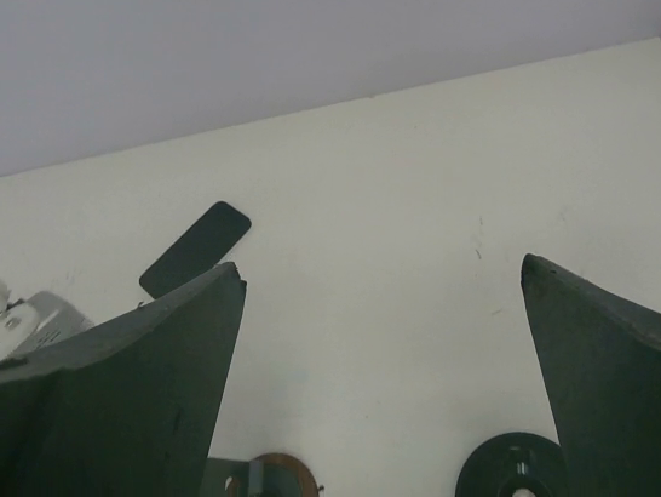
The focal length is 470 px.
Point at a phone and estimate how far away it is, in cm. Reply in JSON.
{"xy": [211, 236], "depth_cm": 60.3}
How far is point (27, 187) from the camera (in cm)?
76.2
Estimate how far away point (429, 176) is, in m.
0.58
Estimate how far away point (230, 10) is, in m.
0.57
